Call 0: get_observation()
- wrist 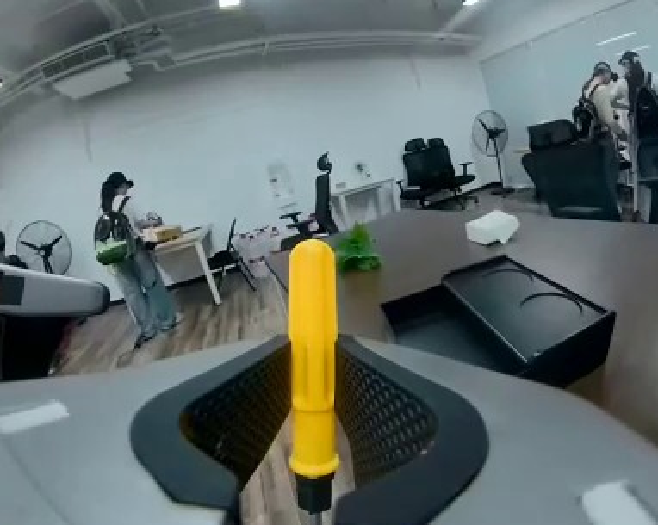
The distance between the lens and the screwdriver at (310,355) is 11 centimeters.
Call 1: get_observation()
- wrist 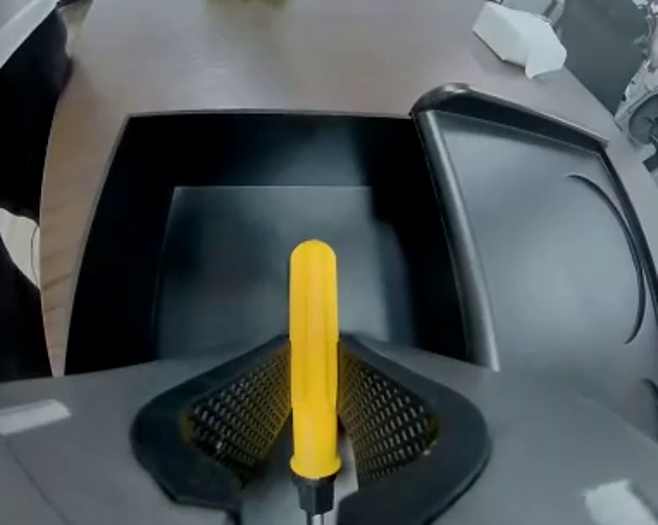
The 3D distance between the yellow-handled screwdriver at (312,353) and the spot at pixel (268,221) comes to 7 centimeters.
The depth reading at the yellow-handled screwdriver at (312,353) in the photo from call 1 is 11 centimeters.
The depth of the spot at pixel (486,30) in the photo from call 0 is 267 centimeters.
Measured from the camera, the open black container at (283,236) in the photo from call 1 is 13 centimeters away.
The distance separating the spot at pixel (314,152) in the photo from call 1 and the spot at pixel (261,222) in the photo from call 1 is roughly 4 centimeters.
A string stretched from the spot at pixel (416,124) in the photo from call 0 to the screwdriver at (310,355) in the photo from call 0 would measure 415 centimeters.
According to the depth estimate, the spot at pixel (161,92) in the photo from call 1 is 15 centimeters from the camera.
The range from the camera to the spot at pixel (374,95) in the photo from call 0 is 321 centimeters.
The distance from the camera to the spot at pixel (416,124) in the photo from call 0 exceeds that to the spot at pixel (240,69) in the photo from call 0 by 74 centimeters.
